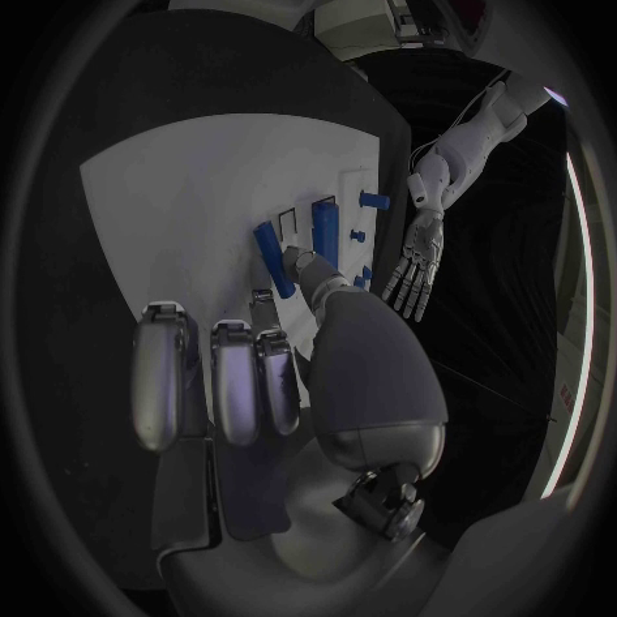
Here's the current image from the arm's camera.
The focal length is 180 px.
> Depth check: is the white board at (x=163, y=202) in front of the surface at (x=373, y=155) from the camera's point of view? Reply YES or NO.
YES
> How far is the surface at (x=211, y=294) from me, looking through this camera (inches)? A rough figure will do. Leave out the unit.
5
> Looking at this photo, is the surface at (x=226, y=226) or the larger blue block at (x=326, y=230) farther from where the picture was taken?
larger blue block at (x=326, y=230)
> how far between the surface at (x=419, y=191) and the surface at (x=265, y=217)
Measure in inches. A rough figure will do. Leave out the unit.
14
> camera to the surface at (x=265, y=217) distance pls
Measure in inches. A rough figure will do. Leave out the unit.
5
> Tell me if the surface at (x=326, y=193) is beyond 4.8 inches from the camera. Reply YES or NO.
YES
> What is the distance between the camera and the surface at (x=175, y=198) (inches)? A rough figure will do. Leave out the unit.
3
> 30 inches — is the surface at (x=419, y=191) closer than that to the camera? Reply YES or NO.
YES
